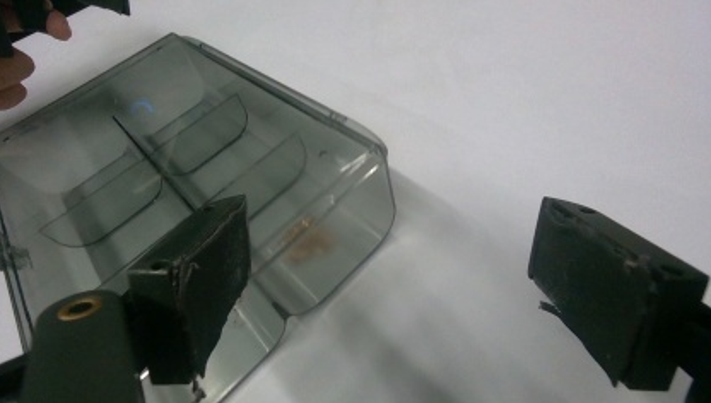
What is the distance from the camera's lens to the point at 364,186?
128mm

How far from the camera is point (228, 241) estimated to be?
8.1 centimetres

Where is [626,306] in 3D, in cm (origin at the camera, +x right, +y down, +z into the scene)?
(4.9, 1.9, 6.7)

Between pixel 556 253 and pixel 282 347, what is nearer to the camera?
pixel 556 253

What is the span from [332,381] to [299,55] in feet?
0.739

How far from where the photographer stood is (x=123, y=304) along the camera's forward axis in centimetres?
6.3

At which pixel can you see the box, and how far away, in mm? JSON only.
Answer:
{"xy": [204, 157], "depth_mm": 219}

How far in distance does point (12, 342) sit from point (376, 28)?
0.921ft

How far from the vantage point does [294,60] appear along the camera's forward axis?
27.0cm

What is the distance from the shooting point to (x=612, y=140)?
6.59 inches

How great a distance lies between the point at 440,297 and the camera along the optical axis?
0.140 meters

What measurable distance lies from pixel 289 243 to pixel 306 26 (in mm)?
207

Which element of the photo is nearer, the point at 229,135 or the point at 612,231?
the point at 612,231

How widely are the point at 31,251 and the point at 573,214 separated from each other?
0.201 metres

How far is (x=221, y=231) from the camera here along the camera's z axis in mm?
78

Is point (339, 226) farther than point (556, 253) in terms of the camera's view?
Yes

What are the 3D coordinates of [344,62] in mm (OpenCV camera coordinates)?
(-8, -95, 254)

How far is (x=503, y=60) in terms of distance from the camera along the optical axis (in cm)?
21.9
